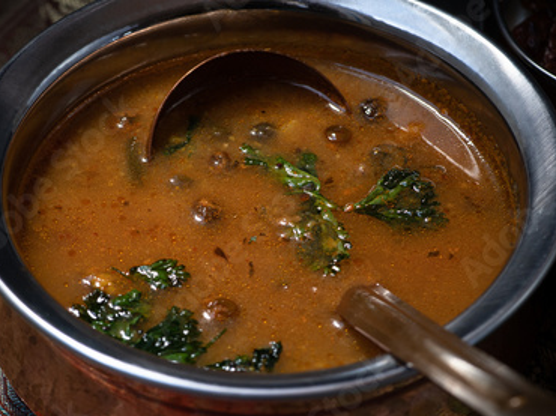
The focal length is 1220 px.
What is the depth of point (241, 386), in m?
0.277
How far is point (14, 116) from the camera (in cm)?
33.5
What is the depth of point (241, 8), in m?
0.372
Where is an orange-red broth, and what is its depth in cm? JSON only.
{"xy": [254, 214], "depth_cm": 34.7}
